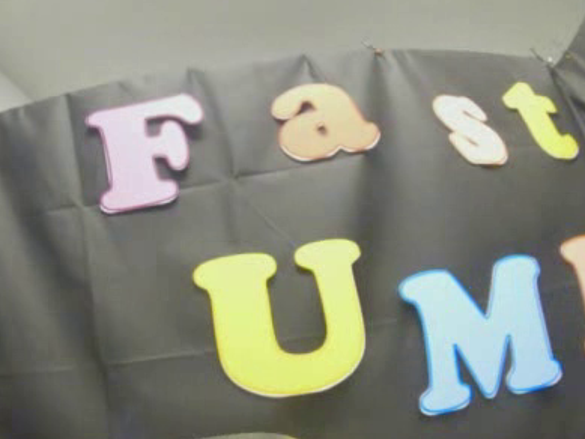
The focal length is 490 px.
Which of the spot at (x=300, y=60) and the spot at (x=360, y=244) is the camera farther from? I'd go with the spot at (x=300, y=60).
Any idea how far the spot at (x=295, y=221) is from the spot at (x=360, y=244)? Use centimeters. I get 15.7 cm.
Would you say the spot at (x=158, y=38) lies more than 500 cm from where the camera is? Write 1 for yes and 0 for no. 0
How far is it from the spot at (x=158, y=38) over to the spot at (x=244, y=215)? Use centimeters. Around 234.2 cm, point to point.
